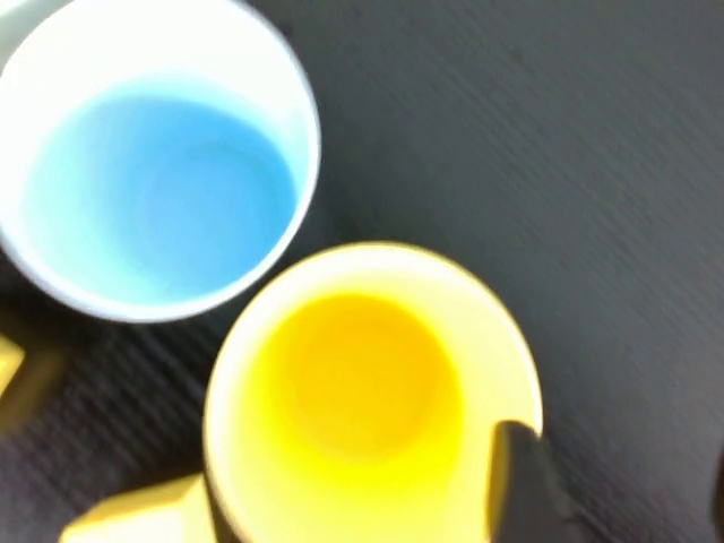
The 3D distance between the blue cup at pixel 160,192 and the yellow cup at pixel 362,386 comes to 101 mm.
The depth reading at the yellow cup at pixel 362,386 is 244 mm.
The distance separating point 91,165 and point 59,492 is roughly 115 mm.
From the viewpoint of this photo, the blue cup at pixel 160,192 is 247 mm away.
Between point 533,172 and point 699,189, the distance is 64 mm.
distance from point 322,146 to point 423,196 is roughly 41 mm
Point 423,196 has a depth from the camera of 250 mm.
